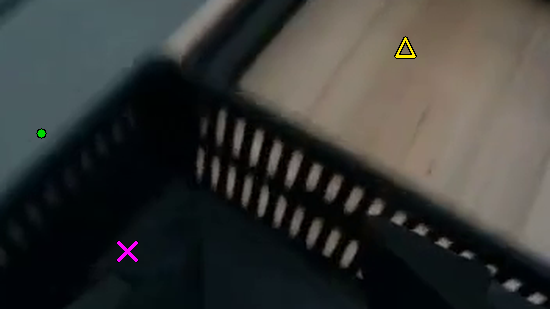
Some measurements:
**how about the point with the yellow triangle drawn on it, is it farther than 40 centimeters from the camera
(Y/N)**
N

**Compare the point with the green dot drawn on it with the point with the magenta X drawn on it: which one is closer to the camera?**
The point with the magenta X drawn on it

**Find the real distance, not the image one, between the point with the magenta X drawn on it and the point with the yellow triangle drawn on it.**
15.7 centimeters

